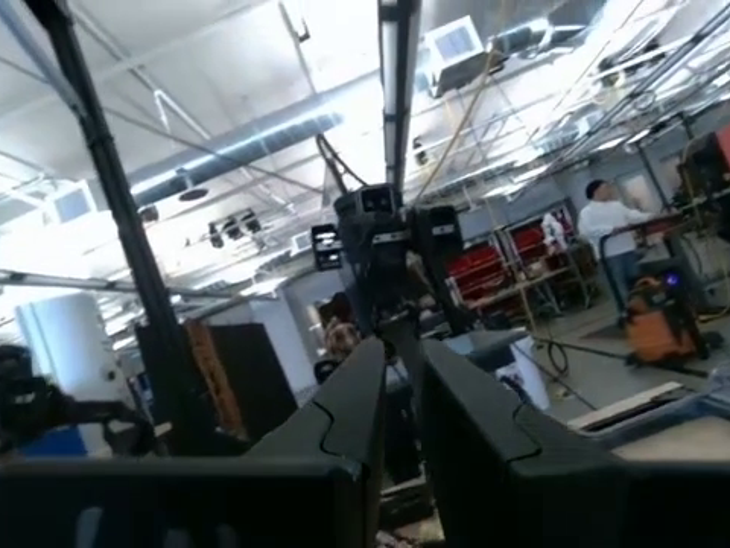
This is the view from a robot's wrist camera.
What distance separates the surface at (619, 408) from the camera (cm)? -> 84.2 centimeters or so.
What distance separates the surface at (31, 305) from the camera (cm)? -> 364.4 centimeters or so.
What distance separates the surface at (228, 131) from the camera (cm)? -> 347.0 centimeters or so.
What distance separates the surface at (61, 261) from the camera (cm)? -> 345.7 centimeters or so.
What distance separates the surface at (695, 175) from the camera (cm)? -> 464.0 centimeters or so.
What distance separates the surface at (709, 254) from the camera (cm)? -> 495.6 centimeters or so.
